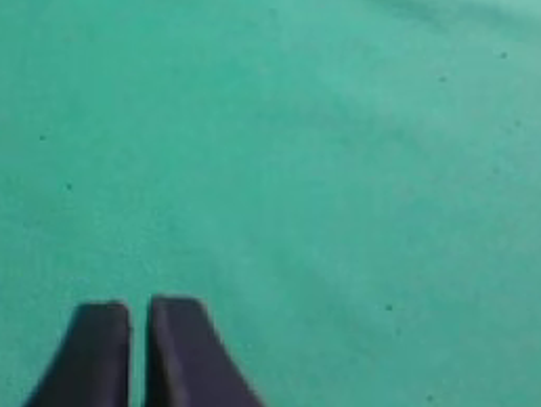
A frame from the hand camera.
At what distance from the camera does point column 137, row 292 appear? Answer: Depth: 30.6 cm.
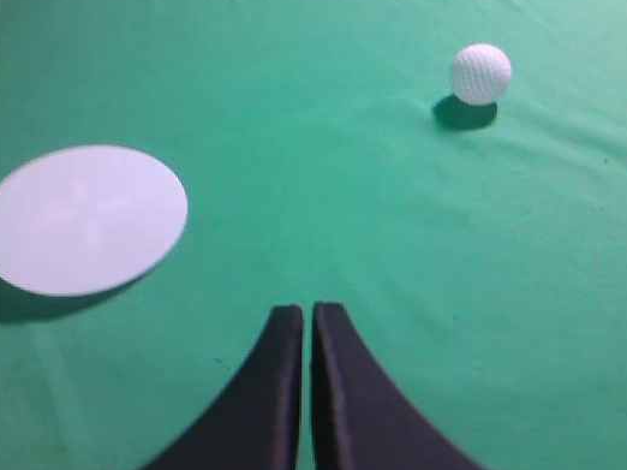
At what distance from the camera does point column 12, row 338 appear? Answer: Depth: 31.1 cm.
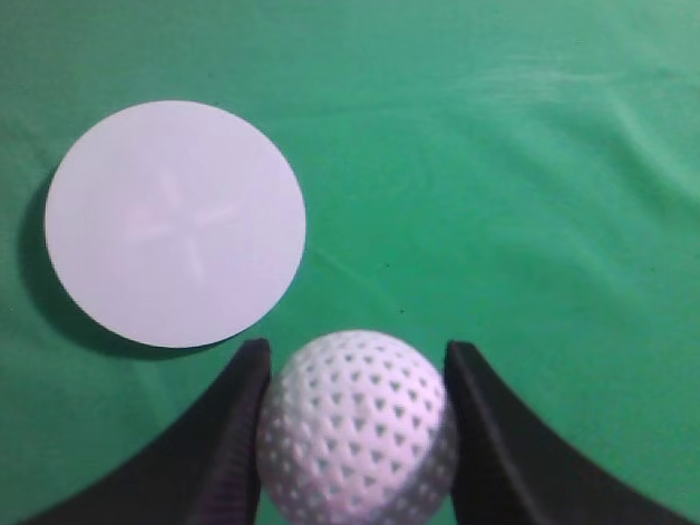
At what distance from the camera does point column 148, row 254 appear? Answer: Depth: 26.5 cm.
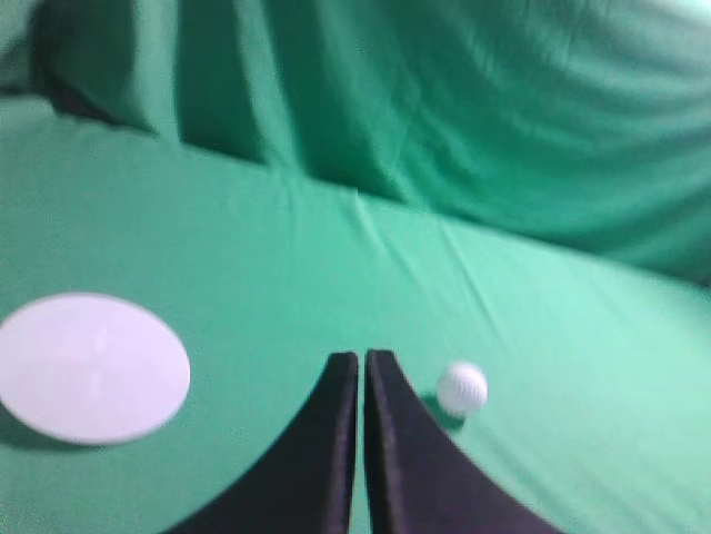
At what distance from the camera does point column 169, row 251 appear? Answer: Depth: 49.7 cm.
